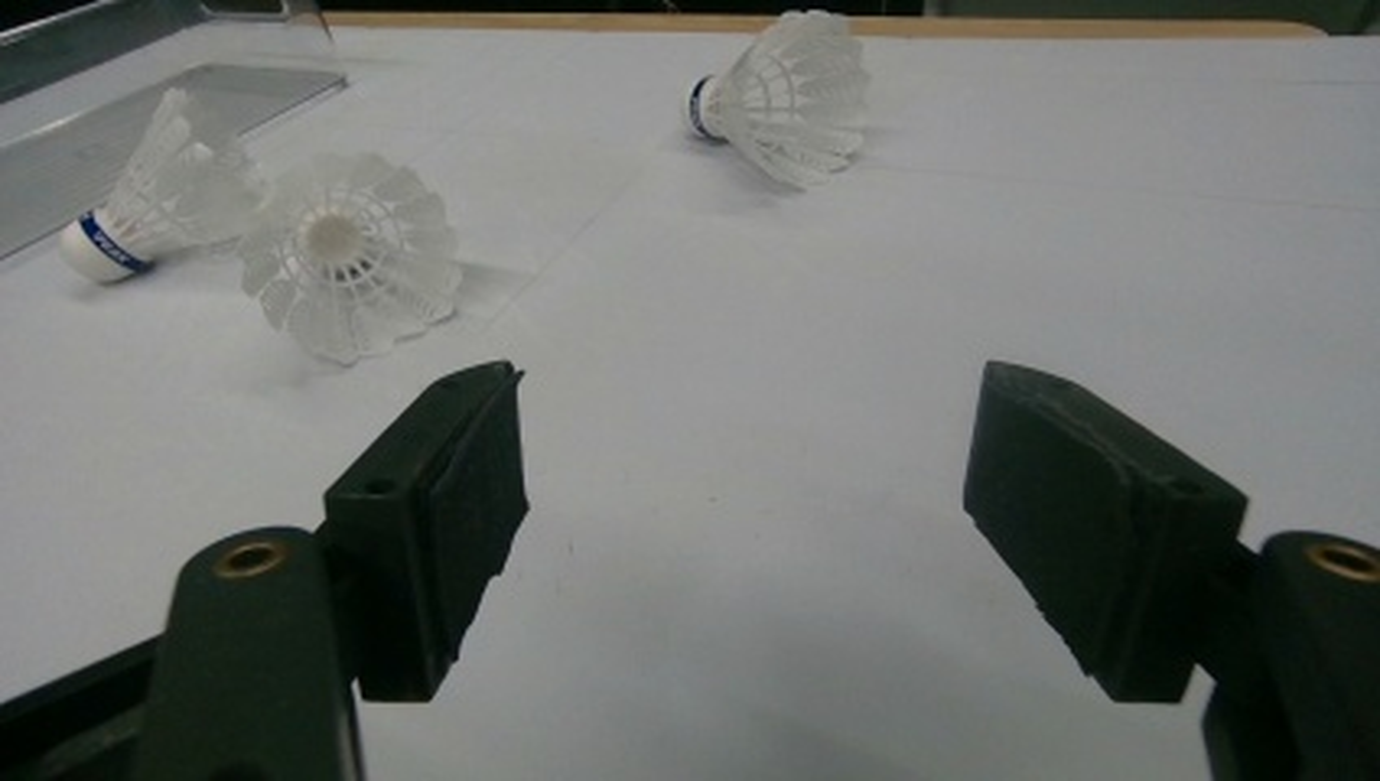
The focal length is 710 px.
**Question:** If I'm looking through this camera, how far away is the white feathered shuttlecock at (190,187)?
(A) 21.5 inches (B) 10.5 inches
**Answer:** B

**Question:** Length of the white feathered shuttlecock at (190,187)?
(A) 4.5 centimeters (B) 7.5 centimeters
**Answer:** B

